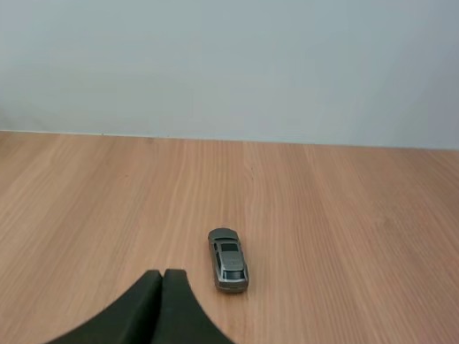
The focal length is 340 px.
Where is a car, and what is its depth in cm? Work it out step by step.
Position in the image: (230, 266)
Opposite edges: (213, 262), (243, 258)
Size in pixels = sqrt((243 - 213)**2 + (262 - 258)**2) = 30 px
Physical size ~ 2.4 cm
Distance from the camera = focal length * physical size / size in pixels = 340 * 2.4 / 30 = 27.2 cm
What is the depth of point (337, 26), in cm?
39.5
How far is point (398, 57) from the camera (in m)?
0.411
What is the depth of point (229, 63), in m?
0.426
